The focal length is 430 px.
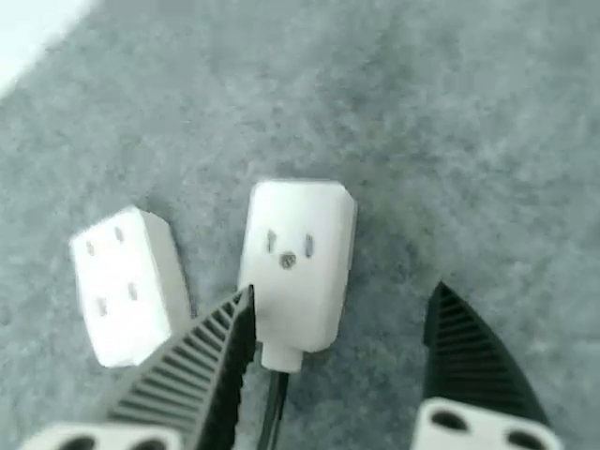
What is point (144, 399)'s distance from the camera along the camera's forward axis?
0.267ft

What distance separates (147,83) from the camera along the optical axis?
19.0 centimetres

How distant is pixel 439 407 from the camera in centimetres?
7.7

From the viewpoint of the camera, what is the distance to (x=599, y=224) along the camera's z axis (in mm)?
129
